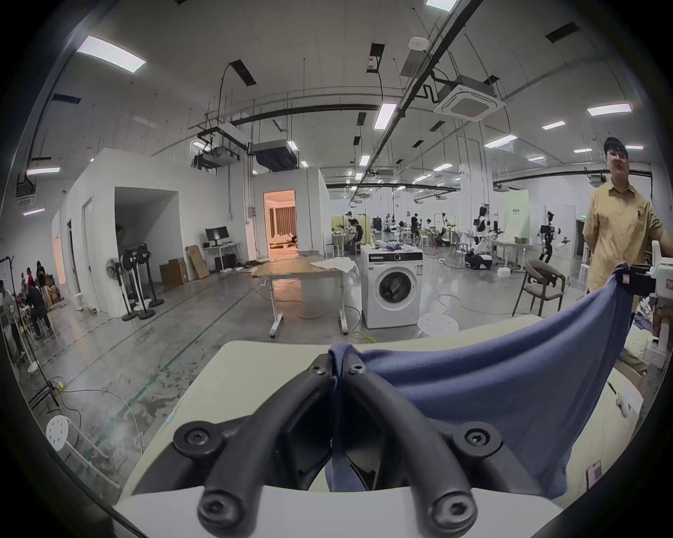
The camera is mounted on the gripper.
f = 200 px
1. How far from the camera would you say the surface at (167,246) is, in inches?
approx. 152.2 in
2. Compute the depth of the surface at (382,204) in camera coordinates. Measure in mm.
approx. 7482 mm
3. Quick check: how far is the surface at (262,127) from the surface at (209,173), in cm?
approx. 289.3 cm
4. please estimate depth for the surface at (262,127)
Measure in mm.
approx. 5868 mm
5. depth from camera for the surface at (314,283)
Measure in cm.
approx. 387.9 cm
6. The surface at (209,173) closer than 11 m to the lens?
yes
